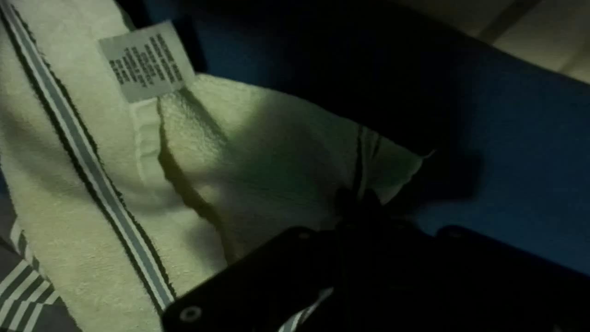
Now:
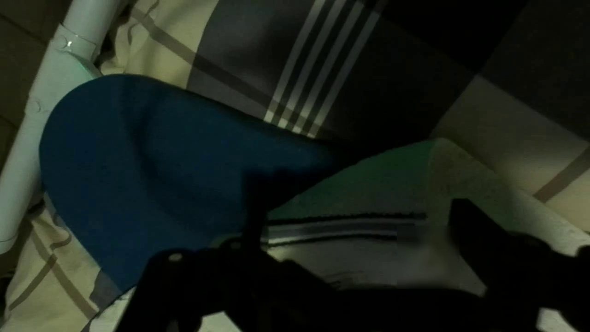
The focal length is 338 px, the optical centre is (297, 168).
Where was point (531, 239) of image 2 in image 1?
on the gripper
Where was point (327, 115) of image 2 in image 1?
out of view
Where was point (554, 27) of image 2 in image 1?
out of view
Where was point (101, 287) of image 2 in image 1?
out of view
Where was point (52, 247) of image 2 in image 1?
out of view
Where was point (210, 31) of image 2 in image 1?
out of view
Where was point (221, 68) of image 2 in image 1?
out of view
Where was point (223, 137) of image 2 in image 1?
out of view
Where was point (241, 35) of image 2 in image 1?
out of view
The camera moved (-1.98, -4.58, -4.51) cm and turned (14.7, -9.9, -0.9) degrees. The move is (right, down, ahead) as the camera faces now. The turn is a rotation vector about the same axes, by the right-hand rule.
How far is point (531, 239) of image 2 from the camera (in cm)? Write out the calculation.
Same point in image 1: it moves with the camera, so can't triangulate
Estimated depth ≈ 11.7 cm
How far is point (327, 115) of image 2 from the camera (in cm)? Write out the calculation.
Same point in image 1: out of view, so can't triangulate
Estimated depth ≈ 21.0 cm
